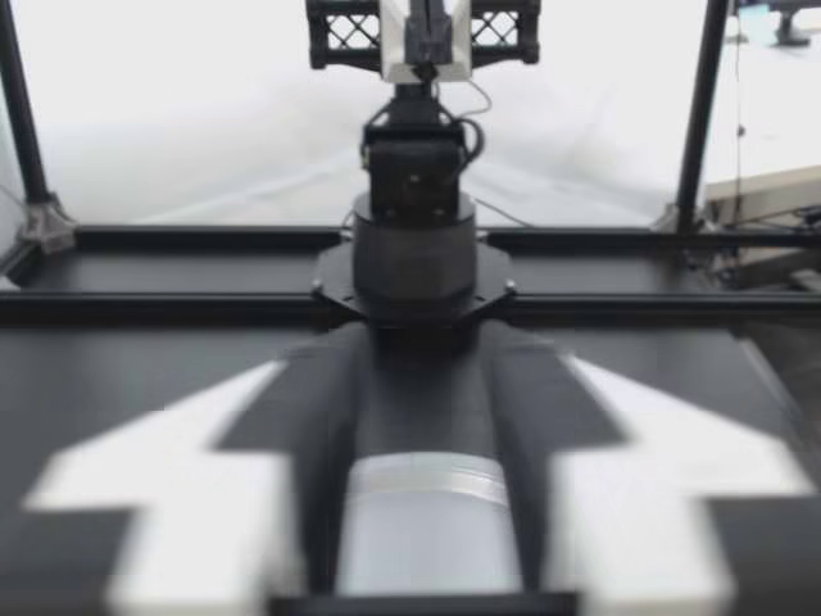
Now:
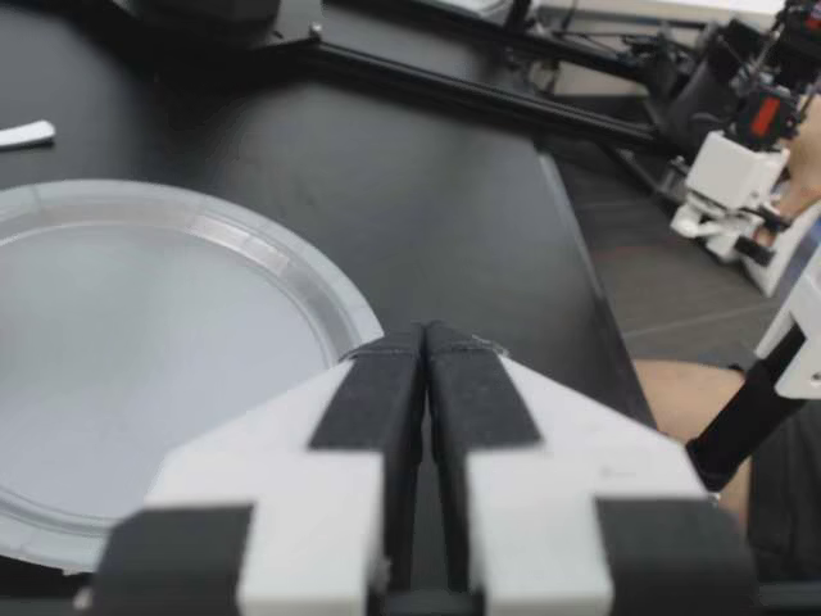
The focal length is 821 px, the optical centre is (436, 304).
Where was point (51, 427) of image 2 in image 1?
out of view
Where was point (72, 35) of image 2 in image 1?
[320, 340]
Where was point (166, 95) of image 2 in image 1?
[401, 372]
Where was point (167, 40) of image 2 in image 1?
[393, 326]
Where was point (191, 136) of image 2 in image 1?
[428, 403]
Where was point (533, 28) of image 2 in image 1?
[703, 228]
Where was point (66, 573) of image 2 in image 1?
out of view
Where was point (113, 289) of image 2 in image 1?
[393, 551]
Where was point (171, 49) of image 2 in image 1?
[397, 332]
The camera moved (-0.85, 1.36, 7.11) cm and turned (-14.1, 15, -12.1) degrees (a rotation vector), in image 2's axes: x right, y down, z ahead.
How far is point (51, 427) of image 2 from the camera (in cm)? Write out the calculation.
In image 1: out of view, so can't triangulate
Depth by eye ~ 36.7 cm
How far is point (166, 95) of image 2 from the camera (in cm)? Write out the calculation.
In image 1: (401, 372)
Lens distortion: small
With the camera's turn undone = (401, 372) rotated by (14.1, -15, 12.1) degrees = (185, 134)
Shift in y = 134 - 95 = 39 px
Pixels from centre = 134 - 304 = -170 px
Depth = (focal length * move down - pixels from centre * move ahead) / shift = (821 * 1.36 - (-170) * 7.11) / 39 = (1116.56 - (-1208.7)) / 39 = 2325.26 / 39 = 59.6 cm
